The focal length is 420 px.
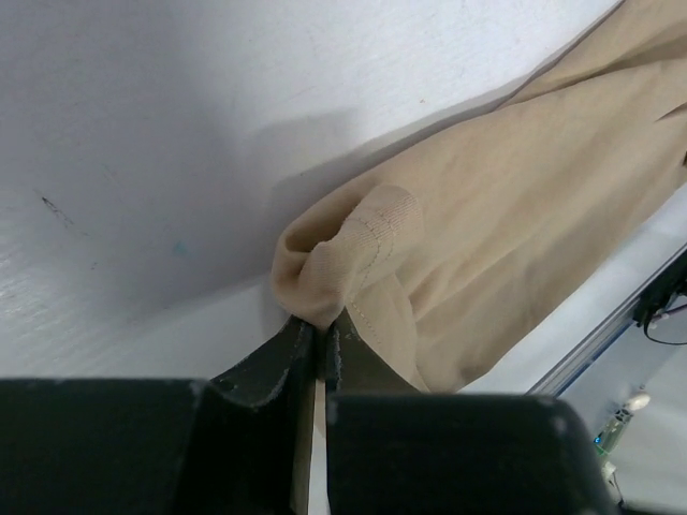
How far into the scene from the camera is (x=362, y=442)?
31mm

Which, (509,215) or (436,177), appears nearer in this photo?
(436,177)

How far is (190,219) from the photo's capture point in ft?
0.427

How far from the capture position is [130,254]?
0.125 meters

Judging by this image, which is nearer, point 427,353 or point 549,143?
point 549,143

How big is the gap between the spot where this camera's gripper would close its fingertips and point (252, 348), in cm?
4.3

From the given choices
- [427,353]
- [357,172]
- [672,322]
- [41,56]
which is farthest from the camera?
[672,322]

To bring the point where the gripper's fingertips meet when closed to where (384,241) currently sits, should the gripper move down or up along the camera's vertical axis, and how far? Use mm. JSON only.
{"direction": "up", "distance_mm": 24}

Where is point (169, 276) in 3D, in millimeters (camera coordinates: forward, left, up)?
(135, 56, -5)

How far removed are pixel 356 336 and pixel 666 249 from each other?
52.3 cm

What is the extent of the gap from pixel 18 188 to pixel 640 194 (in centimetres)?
37.7

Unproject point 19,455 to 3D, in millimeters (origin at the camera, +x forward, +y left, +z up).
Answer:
(30, 24, -14)

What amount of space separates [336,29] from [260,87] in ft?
0.099

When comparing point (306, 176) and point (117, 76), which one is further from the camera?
point (306, 176)

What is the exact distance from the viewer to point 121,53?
9.9cm

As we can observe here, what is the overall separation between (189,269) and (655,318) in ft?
2.107

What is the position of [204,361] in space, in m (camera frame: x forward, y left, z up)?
(0.161, 0.053, -0.039)

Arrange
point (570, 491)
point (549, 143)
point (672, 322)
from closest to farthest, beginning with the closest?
point (570, 491) < point (549, 143) < point (672, 322)

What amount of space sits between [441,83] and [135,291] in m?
0.133

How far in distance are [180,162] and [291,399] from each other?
0.081m

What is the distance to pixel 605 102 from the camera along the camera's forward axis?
0.655 feet

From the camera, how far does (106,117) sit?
0.104 m

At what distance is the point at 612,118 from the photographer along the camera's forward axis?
210 mm

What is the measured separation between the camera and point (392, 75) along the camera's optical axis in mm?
147

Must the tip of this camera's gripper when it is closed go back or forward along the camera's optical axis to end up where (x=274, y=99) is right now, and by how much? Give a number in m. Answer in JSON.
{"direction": "back", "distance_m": 0.022}

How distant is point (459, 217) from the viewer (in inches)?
7.02

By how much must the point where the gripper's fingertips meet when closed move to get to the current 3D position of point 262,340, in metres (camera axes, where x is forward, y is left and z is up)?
(0.025, 0.027, -0.016)
